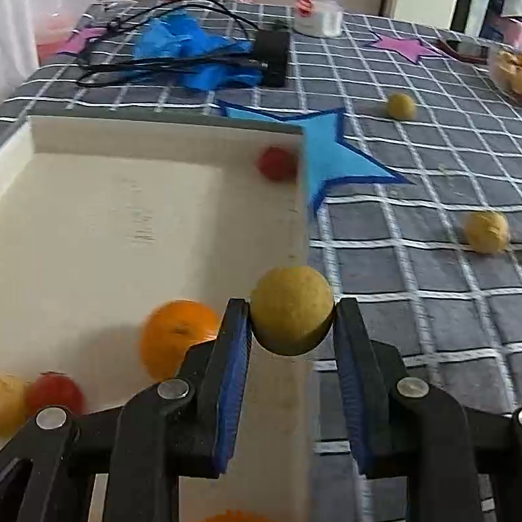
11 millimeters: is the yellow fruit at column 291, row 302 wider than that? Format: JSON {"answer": true}
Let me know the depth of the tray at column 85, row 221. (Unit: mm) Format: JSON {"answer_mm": 223}
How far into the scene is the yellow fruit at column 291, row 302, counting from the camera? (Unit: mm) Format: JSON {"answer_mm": 109}
